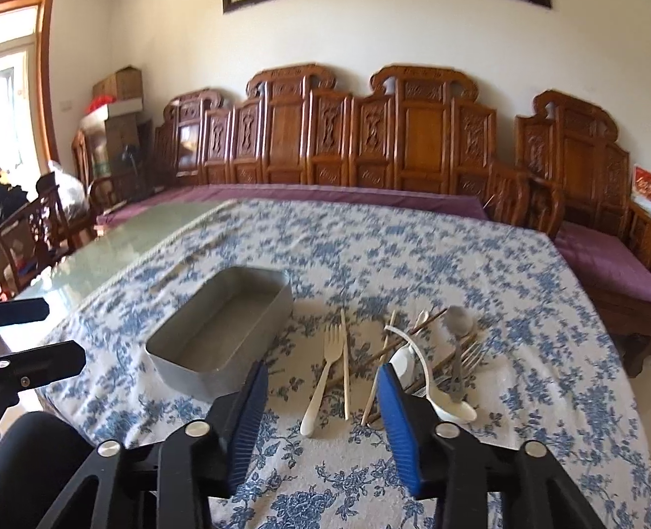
Q: i need the depth for the surface at (270, 186)
(Unit: cm)
A: The surface at (270, 186) sits about 158.7 centimeters away.
Q: i need the depth for the surface at (264, 288)
(Unit: cm)
A: The surface at (264, 288) sits about 46.6 centimeters away.
Q: i need the depth for the surface at (510, 86)
(Unit: cm)
A: The surface at (510, 86) sits about 109.6 centimeters away.
Q: i need the depth for the surface at (475, 110)
(Unit: cm)
A: The surface at (475, 110) sits about 117.9 centimeters away.
Q: i need the depth for the surface at (538, 161)
(Unit: cm)
A: The surface at (538, 161) sits about 113.5 centimeters away.
Q: i need the depth for the surface at (500, 114)
(Unit: cm)
A: The surface at (500, 114) sits about 118.1 centimeters away.
Q: please estimate depth for the surface at (295, 245)
(Unit: cm)
A: Somewhere near 64.3 centimeters.
